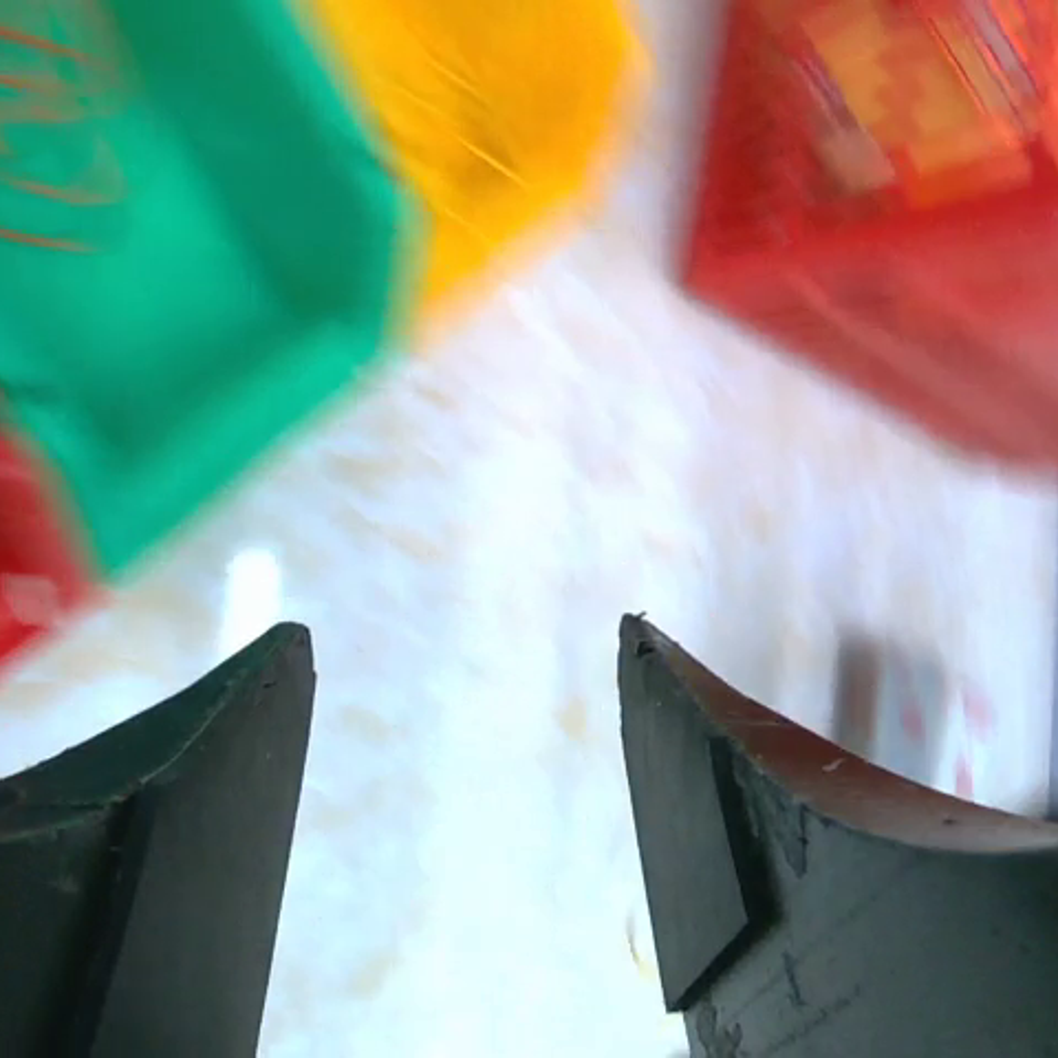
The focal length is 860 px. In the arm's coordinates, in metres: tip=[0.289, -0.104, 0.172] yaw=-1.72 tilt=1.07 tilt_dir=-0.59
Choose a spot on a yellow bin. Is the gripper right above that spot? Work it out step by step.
Yellow bin: at (492, 98)
Where the gripper would land: (164, 607)
Error right in the picture: about 0.112 m
Error up in the picture: about 0.192 m
Picture right, in the arm's axes = (cos(yaw), sin(yaw)) = (cos(-1.72), sin(-1.72)) = (-0.149, -0.989)
Picture up, in the arm's axes = (-sin(yaw), cos(yaw)) = (0.989, -0.149)
Move = error right * picture right + error up * picture up = 0.112 * (-0.149, -0.989) + 0.192 * (0.989, -0.149) = (0.173, -0.139) m
New position = tip + move = (0.289, -0.104) + (0.173, -0.139) = (0.462, -0.243) m
Distance to move = sqrt(0.173^2 + (-0.139)^2) = 0.222 m
Lined up (within 0.02 m)? 0.222 >= 0.02, so no
